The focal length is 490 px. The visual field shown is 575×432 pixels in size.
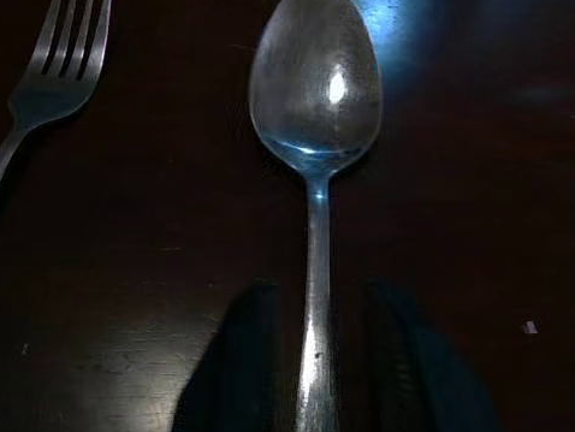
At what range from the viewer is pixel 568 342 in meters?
0.121

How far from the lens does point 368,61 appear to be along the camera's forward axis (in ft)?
0.469

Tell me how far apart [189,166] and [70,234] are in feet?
0.121

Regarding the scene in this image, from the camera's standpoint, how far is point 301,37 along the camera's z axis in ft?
0.458

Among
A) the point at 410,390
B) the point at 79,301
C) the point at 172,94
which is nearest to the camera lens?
the point at 410,390

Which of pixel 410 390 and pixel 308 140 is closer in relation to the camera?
pixel 410 390

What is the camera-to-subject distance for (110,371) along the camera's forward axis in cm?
10.4

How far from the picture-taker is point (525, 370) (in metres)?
0.116

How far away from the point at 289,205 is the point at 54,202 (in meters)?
0.062

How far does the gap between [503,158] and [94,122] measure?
12.5cm

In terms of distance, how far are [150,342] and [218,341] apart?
0.038 meters

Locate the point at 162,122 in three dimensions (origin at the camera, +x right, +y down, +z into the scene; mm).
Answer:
(-38, -28, 145)

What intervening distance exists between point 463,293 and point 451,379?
2.25 inches

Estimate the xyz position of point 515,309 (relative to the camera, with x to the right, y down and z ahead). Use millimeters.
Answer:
(57, 24, 125)

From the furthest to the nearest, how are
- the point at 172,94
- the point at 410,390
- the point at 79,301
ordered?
the point at 172,94, the point at 79,301, the point at 410,390

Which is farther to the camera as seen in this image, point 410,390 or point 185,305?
point 185,305

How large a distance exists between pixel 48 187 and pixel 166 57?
0.203 ft

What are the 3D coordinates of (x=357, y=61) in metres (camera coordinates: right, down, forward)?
(0.020, -0.044, 0.140)

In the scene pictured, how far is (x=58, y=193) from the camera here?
0.126 m

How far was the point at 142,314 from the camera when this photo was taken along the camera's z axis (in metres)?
0.112

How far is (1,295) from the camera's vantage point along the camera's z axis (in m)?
0.109

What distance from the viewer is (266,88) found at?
135 millimetres

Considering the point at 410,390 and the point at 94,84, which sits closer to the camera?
the point at 410,390
